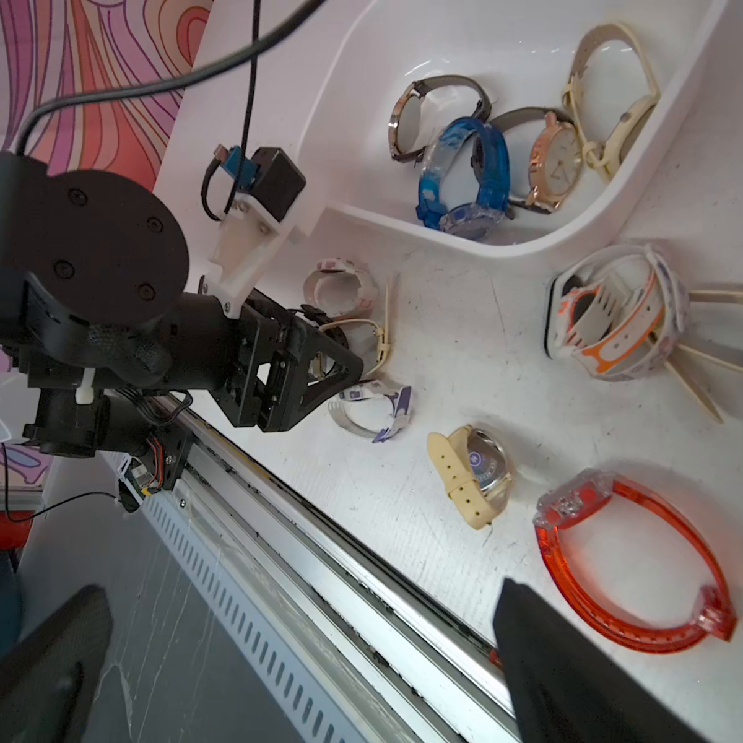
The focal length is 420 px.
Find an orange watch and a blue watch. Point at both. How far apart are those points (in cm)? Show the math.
Orange watch: at (564, 506), depth: about 20.4 cm
Blue watch: at (470, 220), depth: about 27.1 cm
Difference across the image: about 15.5 cm
Depth difference = 27.1 - 20.4 = 6.7 cm
Total distance = sqrt(difference across the image^2 + depth difference^2) = sqrt(15.5^2 + 6.7^2) = 16.9 cm
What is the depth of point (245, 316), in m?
0.245
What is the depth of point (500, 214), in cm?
27.3
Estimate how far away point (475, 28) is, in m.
0.297
